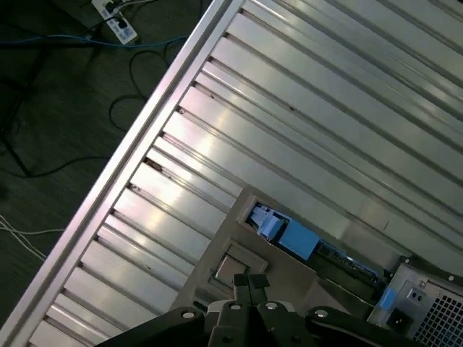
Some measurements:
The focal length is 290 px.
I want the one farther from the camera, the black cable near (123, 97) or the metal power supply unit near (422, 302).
black cable

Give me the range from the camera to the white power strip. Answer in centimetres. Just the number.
122.0

